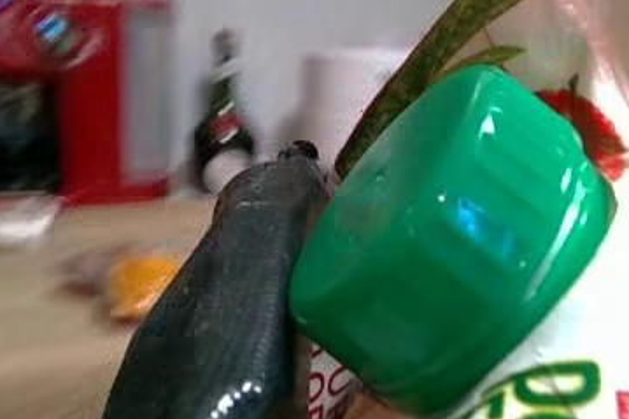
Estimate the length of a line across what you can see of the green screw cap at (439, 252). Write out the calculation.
Actual span ≈ 3.0 cm
Opposite edges: (347, 363), (555, 115)
Span in the image = √((555 − 347)² + (363 − 115)²) = 324 px
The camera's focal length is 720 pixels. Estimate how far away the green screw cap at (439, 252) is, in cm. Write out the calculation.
Distance from the camera = focal length × actual span ÷ span in the image = 720 × 3.0 ÷ 324 = 6.7 cm
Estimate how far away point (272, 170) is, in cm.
8.3
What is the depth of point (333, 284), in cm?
6.5
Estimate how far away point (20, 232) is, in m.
0.767
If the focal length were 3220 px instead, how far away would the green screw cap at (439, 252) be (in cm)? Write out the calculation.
Distance from the camera = focal length × actual span ÷ span in the image = 3220 × 3.0 ÷ 324 = 29.8 cm
